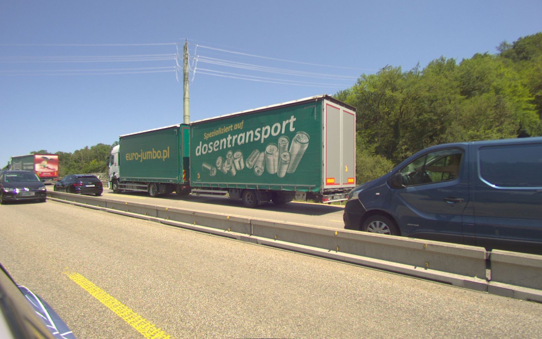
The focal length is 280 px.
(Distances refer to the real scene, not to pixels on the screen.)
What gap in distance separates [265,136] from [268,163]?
101 cm

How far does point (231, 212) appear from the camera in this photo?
34.6 feet

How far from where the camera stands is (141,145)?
17.8m

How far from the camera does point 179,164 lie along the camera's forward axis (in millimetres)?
15018

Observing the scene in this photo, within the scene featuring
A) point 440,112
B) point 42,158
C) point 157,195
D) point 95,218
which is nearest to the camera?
point 95,218

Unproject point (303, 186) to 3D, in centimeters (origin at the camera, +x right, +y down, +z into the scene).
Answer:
(129, 60, 990)

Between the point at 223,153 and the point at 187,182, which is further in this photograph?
the point at 187,182

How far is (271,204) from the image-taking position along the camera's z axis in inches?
442

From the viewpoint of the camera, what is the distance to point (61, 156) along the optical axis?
37151 millimetres

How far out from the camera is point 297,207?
12142mm

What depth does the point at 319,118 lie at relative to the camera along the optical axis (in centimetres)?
947

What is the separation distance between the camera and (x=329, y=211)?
11.0m

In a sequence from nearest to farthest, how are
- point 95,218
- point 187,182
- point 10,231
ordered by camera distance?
point 10,231 < point 95,218 < point 187,182

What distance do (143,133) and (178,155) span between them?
13.6 ft

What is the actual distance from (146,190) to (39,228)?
33.4ft

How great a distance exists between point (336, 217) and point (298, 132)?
3.12 metres

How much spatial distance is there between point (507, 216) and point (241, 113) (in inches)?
374

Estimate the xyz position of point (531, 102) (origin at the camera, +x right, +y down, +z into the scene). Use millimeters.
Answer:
(49778, -12063, 52858)

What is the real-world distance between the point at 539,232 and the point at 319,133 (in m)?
6.24

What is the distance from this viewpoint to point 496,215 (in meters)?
4.09

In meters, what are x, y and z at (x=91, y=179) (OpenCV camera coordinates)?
(-10.57, 0.65, 16.93)

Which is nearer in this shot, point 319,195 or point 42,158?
point 319,195

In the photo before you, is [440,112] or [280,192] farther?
[440,112]
